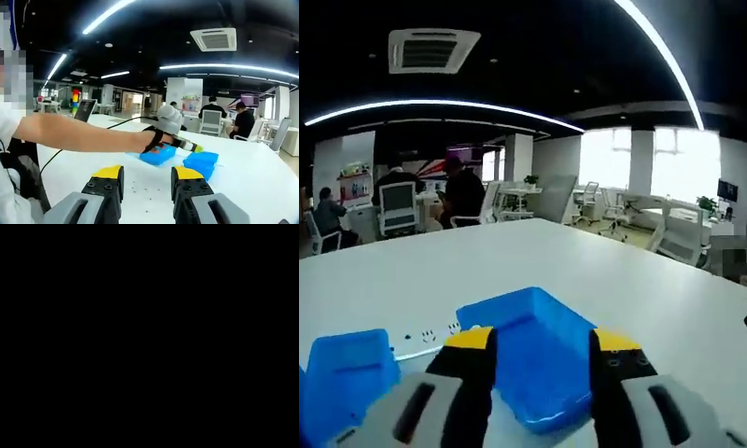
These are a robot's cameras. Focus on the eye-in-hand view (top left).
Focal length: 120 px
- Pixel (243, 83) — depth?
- 161.8 in
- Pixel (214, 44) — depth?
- 79.9 in
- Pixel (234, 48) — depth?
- 74.7 in
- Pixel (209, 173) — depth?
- 13.2 in
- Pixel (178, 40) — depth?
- 99.4 in
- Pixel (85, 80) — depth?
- 197.8 in
